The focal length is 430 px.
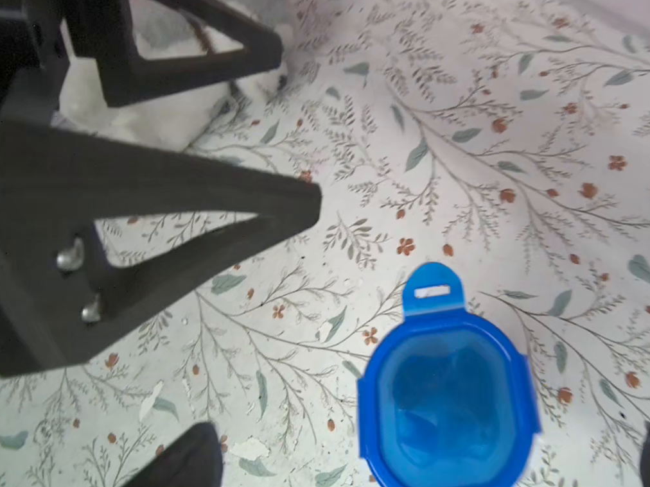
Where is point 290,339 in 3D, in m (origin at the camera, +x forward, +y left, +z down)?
(0.401, 0.025, 0.077)

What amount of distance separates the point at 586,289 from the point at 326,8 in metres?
0.433

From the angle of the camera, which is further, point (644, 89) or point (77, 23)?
point (644, 89)

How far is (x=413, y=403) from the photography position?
222 millimetres

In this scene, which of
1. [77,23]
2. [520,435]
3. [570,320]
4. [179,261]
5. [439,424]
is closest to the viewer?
[179,261]

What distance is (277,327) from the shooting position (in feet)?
1.342

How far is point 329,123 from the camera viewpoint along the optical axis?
0.470m

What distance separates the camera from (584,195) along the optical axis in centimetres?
35.3

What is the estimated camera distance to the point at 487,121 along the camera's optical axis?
0.410 meters

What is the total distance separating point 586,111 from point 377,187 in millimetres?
224

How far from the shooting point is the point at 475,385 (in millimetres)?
215

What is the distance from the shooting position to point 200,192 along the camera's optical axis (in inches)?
4.54

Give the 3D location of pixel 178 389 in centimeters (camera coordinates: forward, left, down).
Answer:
(42.0, 11.7, 11.3)

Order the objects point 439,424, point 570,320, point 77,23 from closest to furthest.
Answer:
point 77,23 < point 439,424 < point 570,320

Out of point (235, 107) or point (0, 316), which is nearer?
point (0, 316)

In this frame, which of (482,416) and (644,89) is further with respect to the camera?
(644,89)

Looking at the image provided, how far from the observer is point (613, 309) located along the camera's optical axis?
31.6cm

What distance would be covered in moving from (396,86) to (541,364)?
30.4cm

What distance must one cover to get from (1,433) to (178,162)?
448 millimetres

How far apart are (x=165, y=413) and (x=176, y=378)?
1.01 inches

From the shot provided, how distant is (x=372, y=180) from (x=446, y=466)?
0.274 meters

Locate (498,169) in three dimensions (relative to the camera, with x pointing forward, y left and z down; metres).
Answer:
(0.389, -0.168, -0.067)

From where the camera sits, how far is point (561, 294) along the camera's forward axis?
0.333 metres
